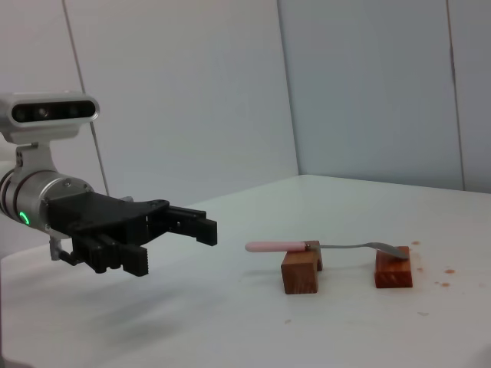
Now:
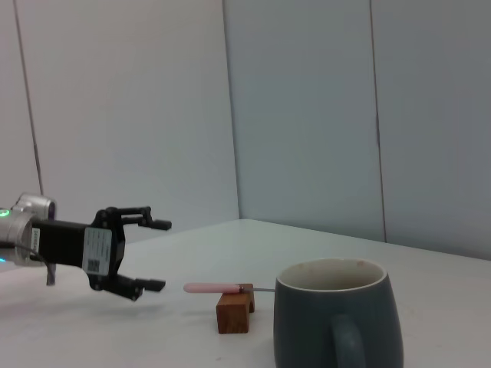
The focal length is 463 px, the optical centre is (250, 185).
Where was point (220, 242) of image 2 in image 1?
[280, 200]
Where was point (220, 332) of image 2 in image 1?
[287, 292]
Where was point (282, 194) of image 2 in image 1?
[344, 145]
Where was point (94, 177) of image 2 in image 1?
[148, 139]
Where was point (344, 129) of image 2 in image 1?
[413, 67]
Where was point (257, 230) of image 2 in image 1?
[318, 185]
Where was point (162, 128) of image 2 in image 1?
[212, 84]
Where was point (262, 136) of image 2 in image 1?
[319, 85]
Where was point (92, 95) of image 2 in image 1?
[139, 54]
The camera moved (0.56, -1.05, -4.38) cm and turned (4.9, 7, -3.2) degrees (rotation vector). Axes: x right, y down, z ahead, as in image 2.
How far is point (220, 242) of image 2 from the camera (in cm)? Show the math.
In image 1: (280, 200)
Lens distortion: small
With the camera's turn undone = (280, 200) rotated by (-4.9, -7, 3.2) degrees = (221, 240)
Shift in y = 240 − 242 = -2 px, too small to triangulate
Estimated depth ≈ 85.9 cm
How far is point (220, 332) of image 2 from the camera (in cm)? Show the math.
In image 1: (287, 292)
Lens distortion: small
With the camera's turn undone = (287, 292) rotated by (-4.9, -7, 3.2) degrees = (223, 335)
Shift in x = 223 − 220 = 3 px, too small to triangulate
Estimated depth ≈ 45.9 cm
